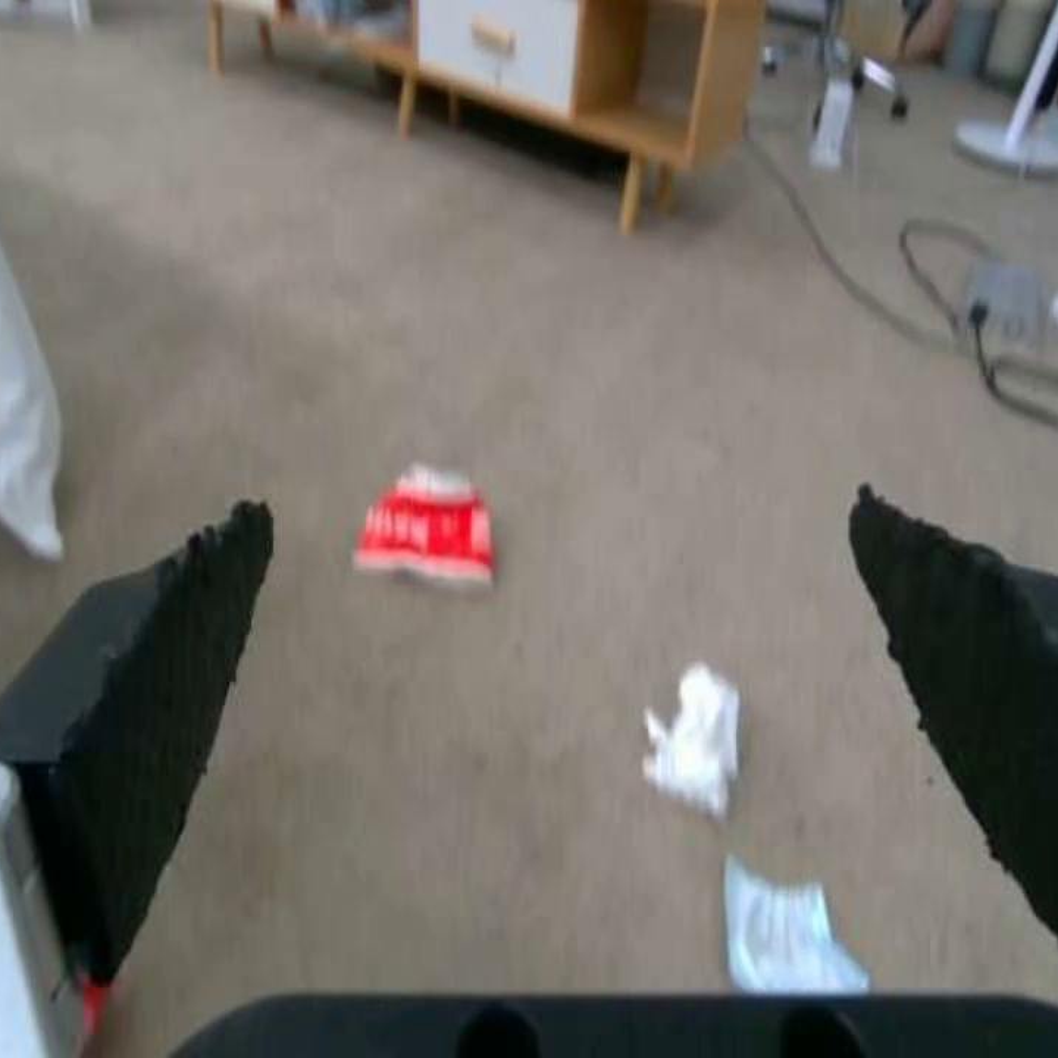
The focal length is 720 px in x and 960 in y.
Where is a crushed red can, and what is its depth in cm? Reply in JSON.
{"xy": [431, 526], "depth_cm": 86.2}
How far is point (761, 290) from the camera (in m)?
1.492
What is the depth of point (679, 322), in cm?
135.8
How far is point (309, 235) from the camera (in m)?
1.476
